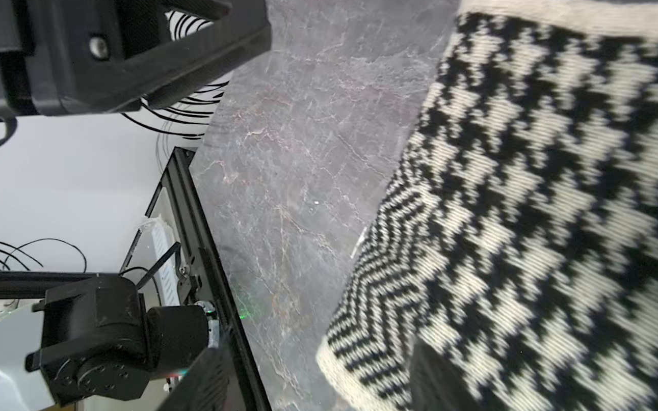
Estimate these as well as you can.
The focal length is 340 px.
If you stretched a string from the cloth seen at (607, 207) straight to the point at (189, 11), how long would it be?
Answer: 190 millimetres.
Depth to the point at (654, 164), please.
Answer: 142 millimetres.
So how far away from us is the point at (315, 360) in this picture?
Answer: 284 millimetres.
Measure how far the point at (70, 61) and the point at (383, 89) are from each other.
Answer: 216 millimetres.
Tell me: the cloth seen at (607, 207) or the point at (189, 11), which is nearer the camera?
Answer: The point at (189, 11).
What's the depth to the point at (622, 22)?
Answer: 151 millimetres.
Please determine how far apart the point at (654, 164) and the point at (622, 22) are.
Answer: 62 millimetres.
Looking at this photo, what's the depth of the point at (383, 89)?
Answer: 271 millimetres.
